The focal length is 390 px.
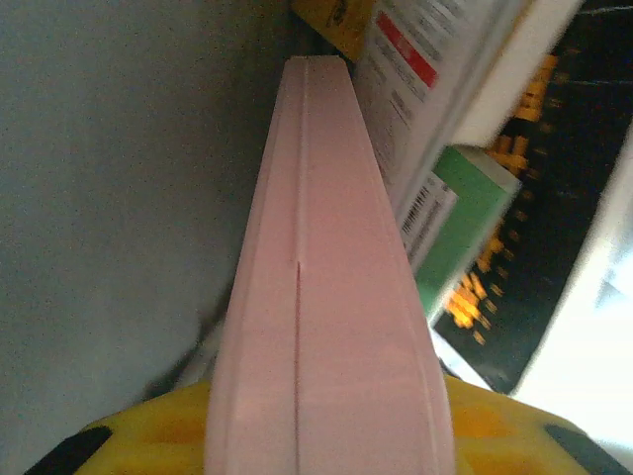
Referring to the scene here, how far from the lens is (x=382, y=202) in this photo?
0.085 metres

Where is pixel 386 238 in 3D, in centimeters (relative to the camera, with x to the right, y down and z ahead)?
(1.4, -0.1, 7.6)

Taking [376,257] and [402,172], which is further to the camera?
[402,172]

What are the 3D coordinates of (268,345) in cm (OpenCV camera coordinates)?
(-0.7, 1.5, 5.8)

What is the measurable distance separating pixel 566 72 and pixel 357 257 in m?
0.111

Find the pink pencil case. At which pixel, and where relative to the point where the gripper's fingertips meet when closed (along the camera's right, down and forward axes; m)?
[321,257], offset (-0.001, -0.031, -0.022)

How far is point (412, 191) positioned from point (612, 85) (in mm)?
81

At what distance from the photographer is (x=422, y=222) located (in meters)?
0.183

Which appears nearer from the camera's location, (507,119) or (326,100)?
(326,100)

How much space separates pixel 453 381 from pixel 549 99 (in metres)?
0.109

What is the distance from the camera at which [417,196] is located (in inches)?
7.12

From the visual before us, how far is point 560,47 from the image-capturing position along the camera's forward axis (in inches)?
5.04

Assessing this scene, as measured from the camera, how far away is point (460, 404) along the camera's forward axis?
0.070 meters

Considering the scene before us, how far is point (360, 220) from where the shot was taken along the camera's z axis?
0.079 m

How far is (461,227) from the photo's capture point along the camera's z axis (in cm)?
16.4

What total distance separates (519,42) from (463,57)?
0.017 meters

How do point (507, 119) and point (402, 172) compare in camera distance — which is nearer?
point (507, 119)

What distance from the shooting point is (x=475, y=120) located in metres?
0.146
